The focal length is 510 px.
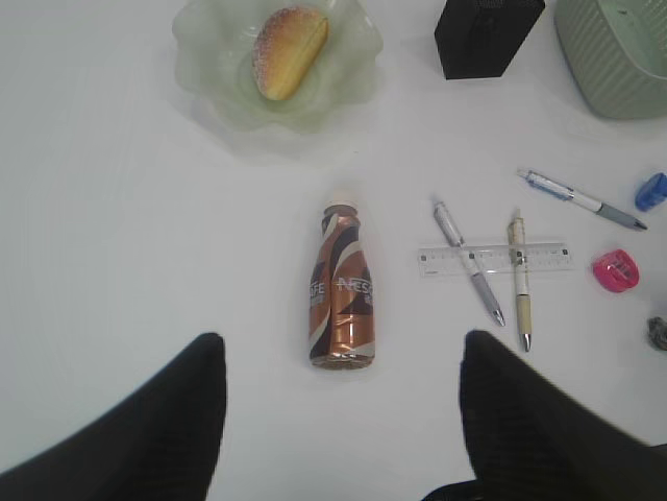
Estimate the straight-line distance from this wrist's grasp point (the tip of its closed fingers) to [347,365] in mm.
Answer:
332

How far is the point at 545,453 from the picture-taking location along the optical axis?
7.7 cm

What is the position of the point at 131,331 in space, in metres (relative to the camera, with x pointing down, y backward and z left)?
(0.087, -0.458, 0.180)

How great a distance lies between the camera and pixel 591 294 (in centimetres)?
52.4

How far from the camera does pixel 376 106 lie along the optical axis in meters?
0.583

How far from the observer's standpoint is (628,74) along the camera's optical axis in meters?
0.538

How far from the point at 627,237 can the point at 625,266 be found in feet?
0.170

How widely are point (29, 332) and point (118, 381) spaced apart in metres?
0.090

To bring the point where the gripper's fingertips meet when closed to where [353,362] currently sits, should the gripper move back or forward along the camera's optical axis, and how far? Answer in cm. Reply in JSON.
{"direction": "forward", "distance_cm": 31.1}

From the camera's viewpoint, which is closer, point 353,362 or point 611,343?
point 353,362

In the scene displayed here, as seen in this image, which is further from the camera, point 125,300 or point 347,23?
point 347,23

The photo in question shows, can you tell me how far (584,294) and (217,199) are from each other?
0.383 meters

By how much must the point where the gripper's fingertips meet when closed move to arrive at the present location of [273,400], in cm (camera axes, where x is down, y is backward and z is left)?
(11.4, -32.9, 5.5)

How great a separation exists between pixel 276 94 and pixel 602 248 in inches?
14.94

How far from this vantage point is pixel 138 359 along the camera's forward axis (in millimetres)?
450

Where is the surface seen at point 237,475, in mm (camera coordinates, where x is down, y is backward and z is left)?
(198, -424, 80)

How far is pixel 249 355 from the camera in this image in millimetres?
461

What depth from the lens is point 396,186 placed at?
546mm

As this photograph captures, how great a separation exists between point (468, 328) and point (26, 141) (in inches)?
18.63

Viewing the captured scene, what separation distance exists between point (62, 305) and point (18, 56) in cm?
28.4

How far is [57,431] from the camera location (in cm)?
42.2

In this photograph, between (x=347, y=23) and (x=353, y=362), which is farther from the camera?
(x=347, y=23)

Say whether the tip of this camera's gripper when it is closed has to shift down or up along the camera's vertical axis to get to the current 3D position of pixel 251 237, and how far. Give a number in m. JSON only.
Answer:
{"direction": "up", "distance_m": 0.028}

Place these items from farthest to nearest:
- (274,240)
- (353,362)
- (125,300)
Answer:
(274,240) → (125,300) → (353,362)

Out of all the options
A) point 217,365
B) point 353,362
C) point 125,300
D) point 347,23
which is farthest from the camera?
point 347,23

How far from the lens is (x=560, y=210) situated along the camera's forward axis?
55.8 centimetres

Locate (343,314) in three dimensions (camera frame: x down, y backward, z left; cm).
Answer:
(6.8, -42.9, -0.8)
